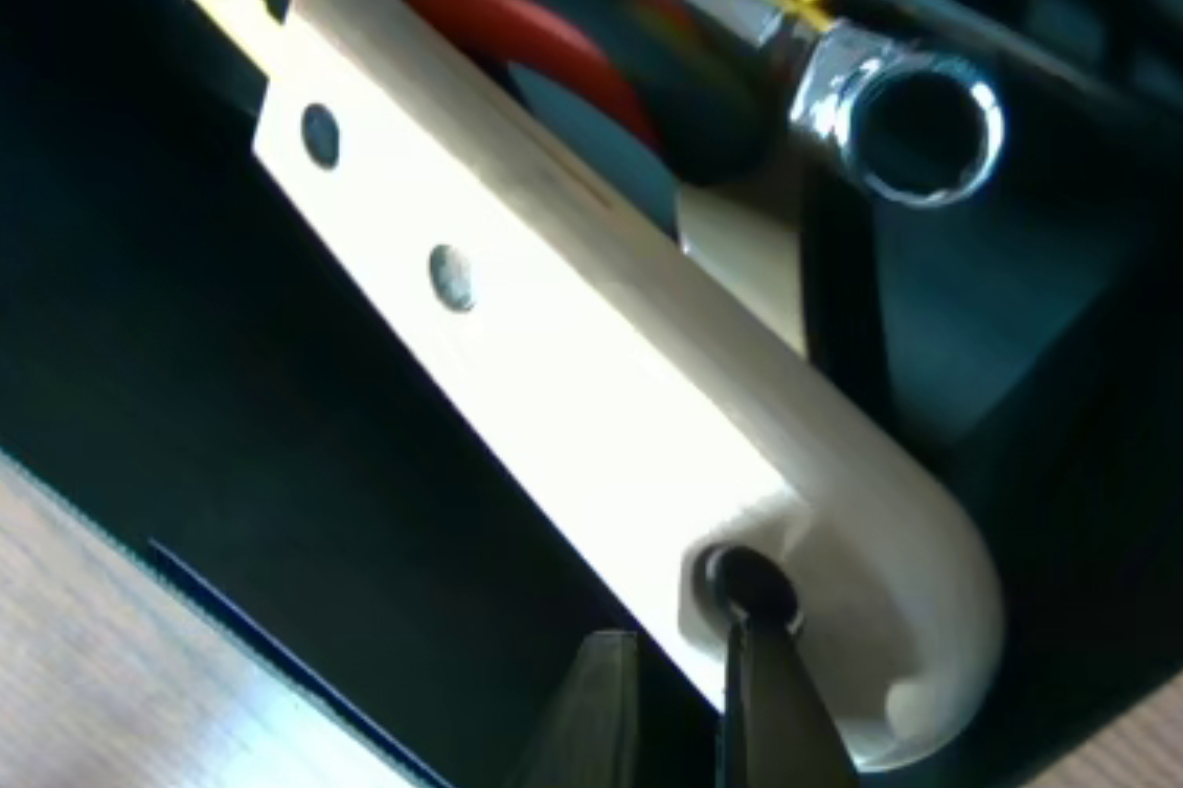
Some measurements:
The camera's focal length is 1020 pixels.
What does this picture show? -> A pale handle with round rivets and a hole near its end lies in a dark box with other tools, including a shiny metal ring-shaped end, while gripper fingers reach in from the bottom edge.
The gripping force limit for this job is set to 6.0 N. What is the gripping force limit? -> 6.0 N
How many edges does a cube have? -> 12 edges
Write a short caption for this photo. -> A gripper reaches toward a cream-coloured handle in a dark box of tools.
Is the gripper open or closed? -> Open, at least partly
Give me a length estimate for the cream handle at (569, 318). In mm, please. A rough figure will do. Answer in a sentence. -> The real-world length of the cream handle at (569, 318) comes to approximately 98mm.
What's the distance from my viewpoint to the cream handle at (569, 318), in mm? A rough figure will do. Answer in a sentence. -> Judging by eye, the cream handle at (569, 318) is 96mm from the camera.
